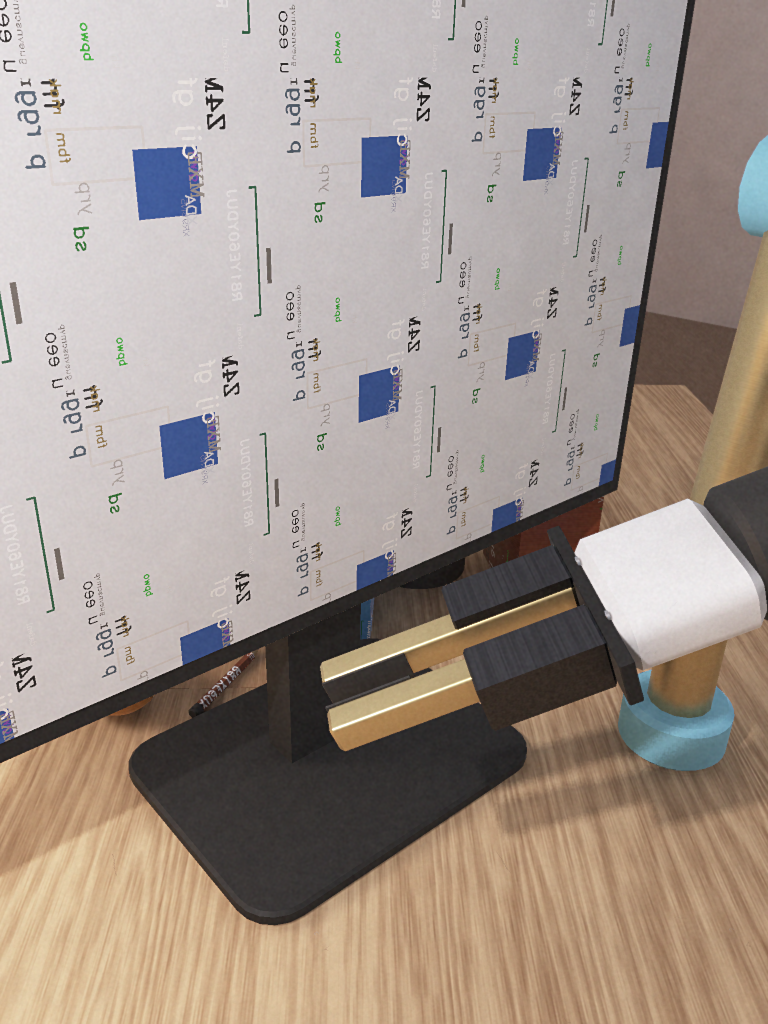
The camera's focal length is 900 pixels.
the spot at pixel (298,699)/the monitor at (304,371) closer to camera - The monitor at (304,371)
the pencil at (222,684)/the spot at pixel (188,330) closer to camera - The spot at pixel (188,330)
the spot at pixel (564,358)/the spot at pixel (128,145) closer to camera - The spot at pixel (128,145)
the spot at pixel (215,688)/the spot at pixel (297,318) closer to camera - The spot at pixel (297,318)
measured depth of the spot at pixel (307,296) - 433 mm
